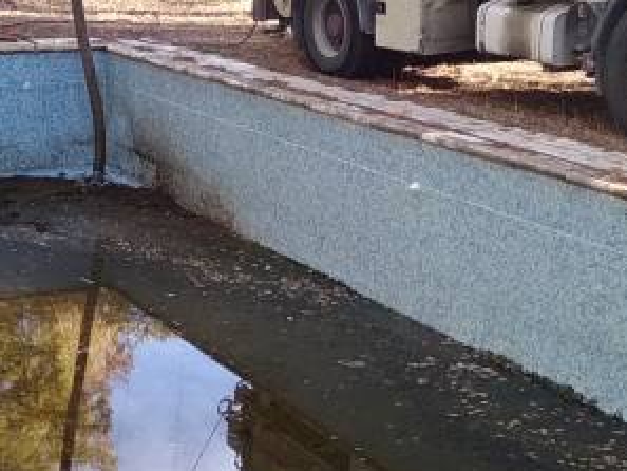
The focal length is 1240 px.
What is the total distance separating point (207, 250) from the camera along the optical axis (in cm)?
964

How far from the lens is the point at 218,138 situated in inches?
400

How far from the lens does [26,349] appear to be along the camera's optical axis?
24.8ft

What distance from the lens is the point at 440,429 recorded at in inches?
256

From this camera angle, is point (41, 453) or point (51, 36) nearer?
point (41, 453)

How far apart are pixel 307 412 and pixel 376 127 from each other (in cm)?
232

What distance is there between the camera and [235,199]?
10034mm

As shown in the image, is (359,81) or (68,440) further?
(359,81)

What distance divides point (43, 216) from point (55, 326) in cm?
261

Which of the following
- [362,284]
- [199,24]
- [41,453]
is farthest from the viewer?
[199,24]

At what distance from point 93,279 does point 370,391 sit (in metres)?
2.74

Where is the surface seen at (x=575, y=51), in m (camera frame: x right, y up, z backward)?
(1.84, 1.29, -8.89)

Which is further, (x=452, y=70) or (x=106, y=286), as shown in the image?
(x=452, y=70)

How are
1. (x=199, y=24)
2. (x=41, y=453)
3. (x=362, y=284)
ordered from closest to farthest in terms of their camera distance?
(x=41, y=453) < (x=362, y=284) < (x=199, y=24)

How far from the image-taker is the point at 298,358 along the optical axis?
24.5 feet

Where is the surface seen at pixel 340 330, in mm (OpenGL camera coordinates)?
(173, -612, -7956)

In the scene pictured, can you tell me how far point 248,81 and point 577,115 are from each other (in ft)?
8.55

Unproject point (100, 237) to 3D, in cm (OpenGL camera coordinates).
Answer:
(-171, -2, -987)

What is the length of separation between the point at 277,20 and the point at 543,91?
3517 millimetres

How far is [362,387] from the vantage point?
705 cm

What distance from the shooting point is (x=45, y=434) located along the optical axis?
6.35 m

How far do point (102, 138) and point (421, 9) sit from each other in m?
3.29

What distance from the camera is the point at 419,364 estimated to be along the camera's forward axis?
7408mm
